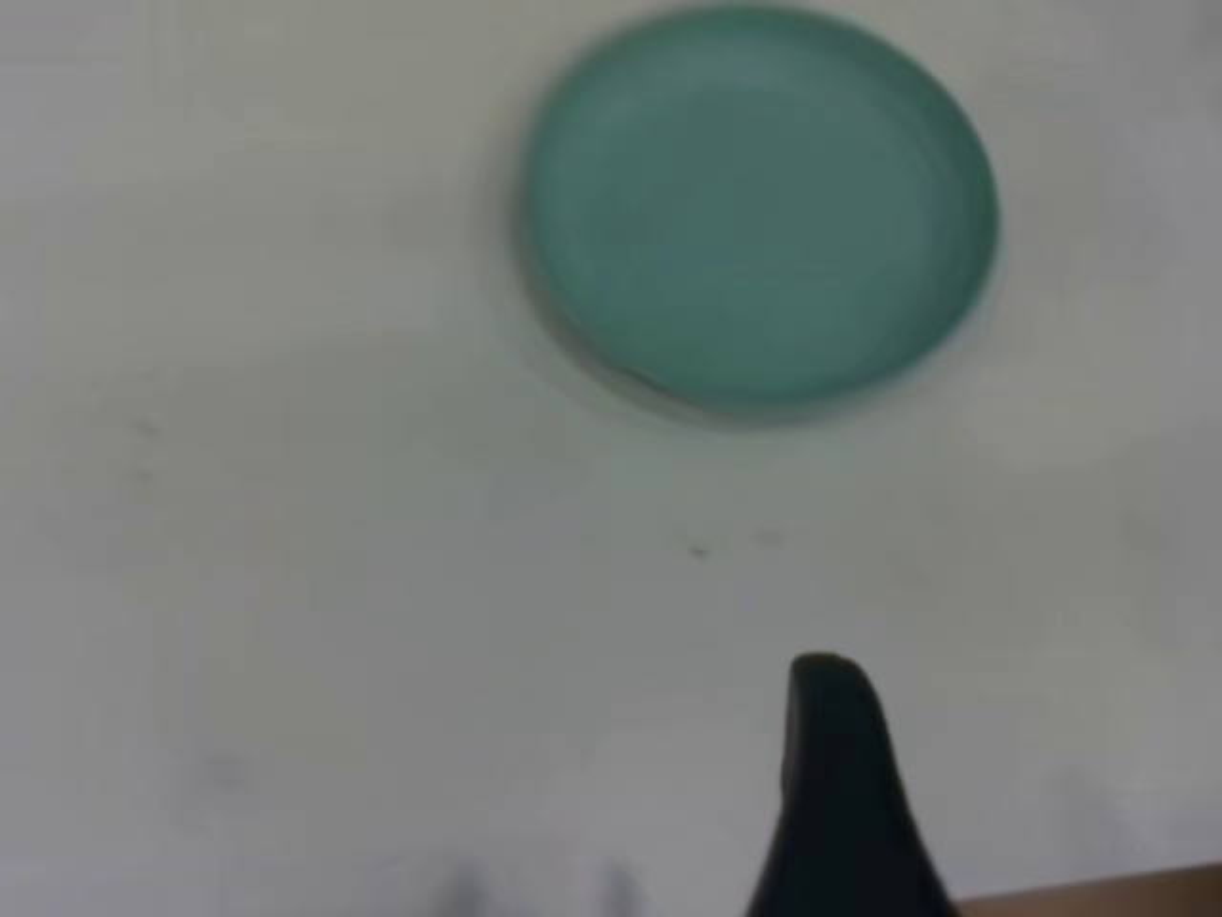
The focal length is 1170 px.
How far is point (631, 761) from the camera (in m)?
0.41
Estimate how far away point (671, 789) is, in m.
0.41
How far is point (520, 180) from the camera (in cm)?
48.7
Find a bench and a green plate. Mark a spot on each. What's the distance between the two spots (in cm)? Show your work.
Bench: pixel (287, 631), depth ≈ 41.1 cm
Green plate: pixel (762, 207), depth ≈ 49.3 cm
Offset across the image ≈ 24.3 cm
Depth offset = 49.3 - 41.1 = 8.2 cm
Distance = √(offset across the image² + depth offset²) = √(24.3² + 8.2²) = 25.6 cm
